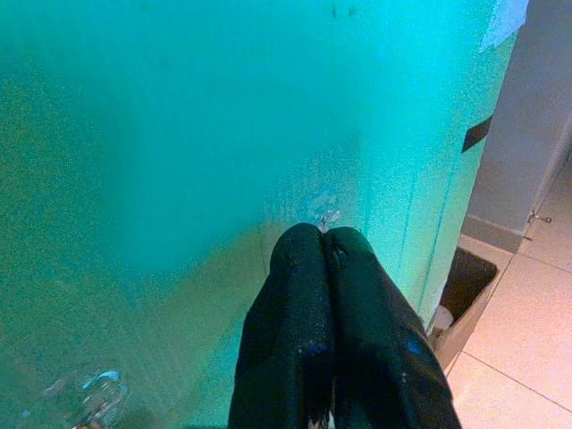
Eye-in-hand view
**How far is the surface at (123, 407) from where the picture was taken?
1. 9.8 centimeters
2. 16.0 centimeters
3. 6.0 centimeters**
1

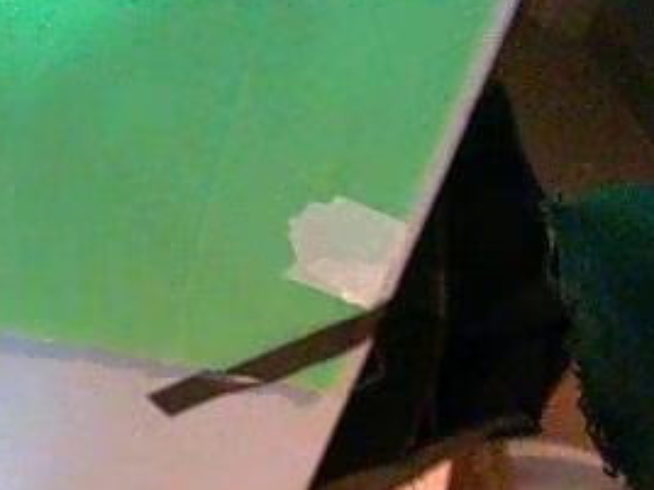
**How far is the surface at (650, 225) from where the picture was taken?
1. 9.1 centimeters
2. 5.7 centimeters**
1

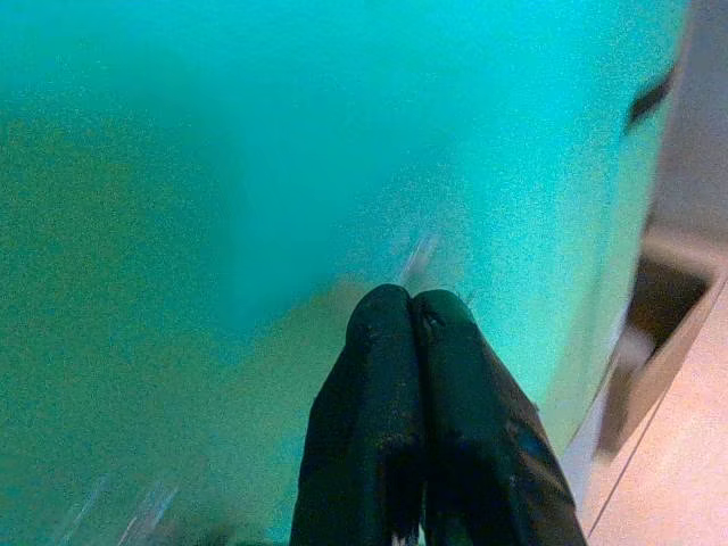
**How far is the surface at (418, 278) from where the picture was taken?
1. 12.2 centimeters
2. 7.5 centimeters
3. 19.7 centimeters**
1

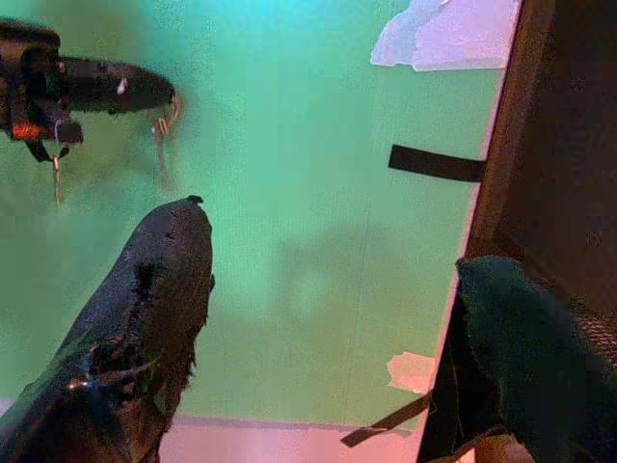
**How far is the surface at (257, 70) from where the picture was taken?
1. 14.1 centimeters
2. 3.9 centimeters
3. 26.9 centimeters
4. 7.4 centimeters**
3

